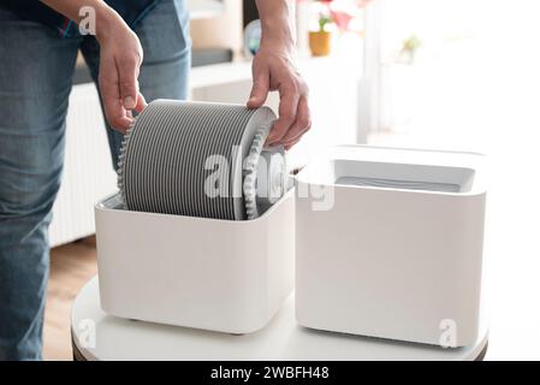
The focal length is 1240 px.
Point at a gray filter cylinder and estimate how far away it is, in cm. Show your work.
Position in the image: (201, 161)
Edges: (120, 158), (284, 164)
Span in the image = sqrt((284 - 120)^2 + (164 - 158)^2) = 164 px
Actual span: about 22.9 cm
Depth = focal length * actual span / span in the image = 1240 * 22.9 / 164 = 173.1 cm
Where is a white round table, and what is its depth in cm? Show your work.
Position in the image: (223, 345)
Edges: (71, 331), (482, 353)
Span in the image = sqrt((482 - 71)^2 + (353 - 331)^2) = 412 px
Actual span: about 58.2 cm
Depth = focal length * actual span / span in the image = 1240 * 58.2 / 412 = 175.2 cm
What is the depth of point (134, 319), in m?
1.793
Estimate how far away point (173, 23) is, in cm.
231.1
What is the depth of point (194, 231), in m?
1.708
